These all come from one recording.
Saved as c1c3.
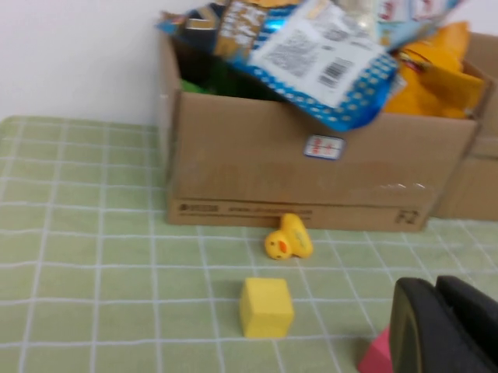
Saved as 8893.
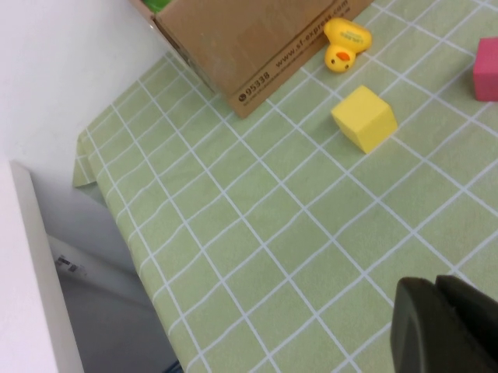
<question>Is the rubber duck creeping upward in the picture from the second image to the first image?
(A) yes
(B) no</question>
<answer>B</answer>
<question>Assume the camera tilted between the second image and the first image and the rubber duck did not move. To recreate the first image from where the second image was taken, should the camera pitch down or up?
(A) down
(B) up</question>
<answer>B</answer>
